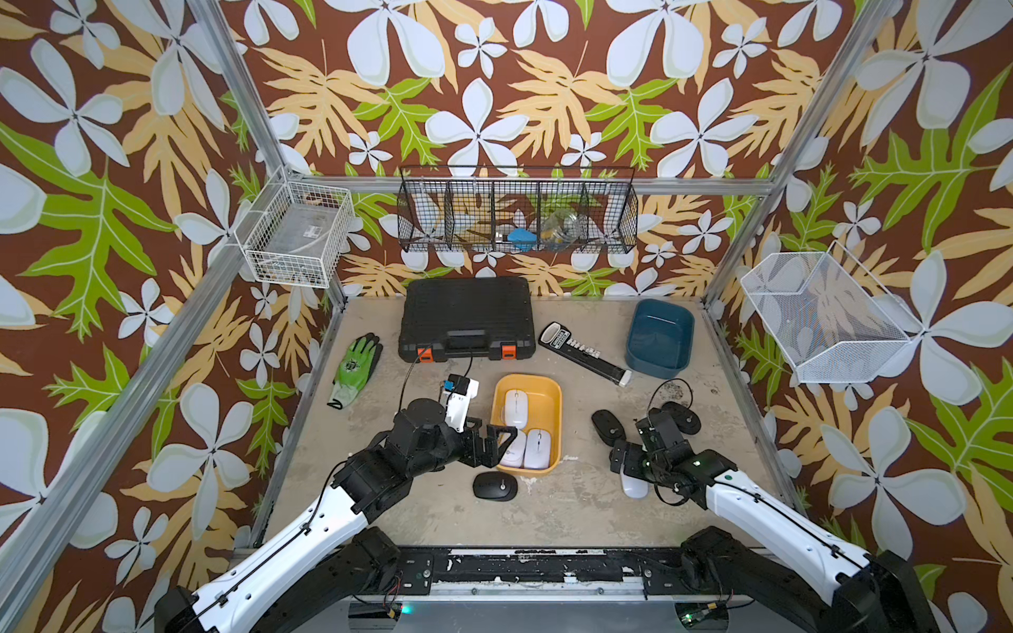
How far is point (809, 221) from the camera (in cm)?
85.8
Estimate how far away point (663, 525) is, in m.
0.81
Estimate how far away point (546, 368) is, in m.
1.07
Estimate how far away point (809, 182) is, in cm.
86.7
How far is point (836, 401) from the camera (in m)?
0.79
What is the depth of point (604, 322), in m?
1.17
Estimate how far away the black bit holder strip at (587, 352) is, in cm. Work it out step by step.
Edge pixels: (543, 330), (631, 375)
Physical span ~ 27.2 cm
Span in the image = sqrt((631 - 543)**2 + (375 - 330)**2) = 99 px
Focal length ~ 390 px
Depth = focal length * physical span / span in the image = 390 * 27.2 / 99 = 107.2 cm
